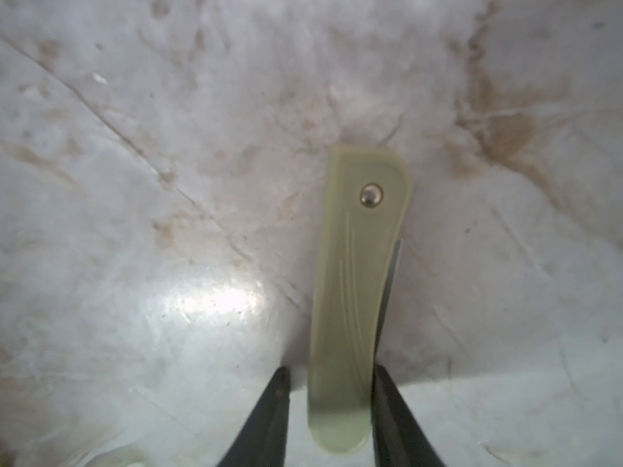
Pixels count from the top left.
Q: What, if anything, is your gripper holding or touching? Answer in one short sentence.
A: Your gripper's fingers are around the lower end of a pale green folding knife.
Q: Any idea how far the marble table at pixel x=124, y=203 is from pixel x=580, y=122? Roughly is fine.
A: 5 inches
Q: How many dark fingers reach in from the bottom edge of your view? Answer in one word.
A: Two
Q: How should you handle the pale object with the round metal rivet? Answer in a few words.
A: By its handle, avoiding the blade edge
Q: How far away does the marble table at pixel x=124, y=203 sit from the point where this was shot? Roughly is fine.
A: 3 inches
